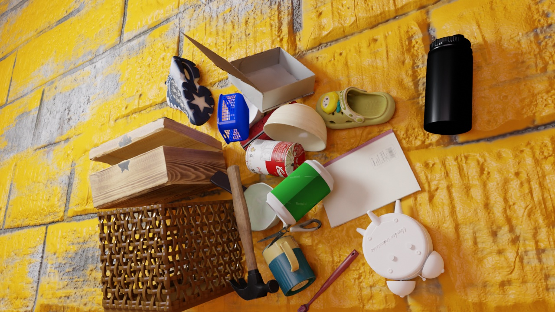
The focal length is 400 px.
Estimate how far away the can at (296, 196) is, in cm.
87.2
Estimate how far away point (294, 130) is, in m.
0.888
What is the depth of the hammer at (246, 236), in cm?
91.1
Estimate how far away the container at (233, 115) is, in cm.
99.1
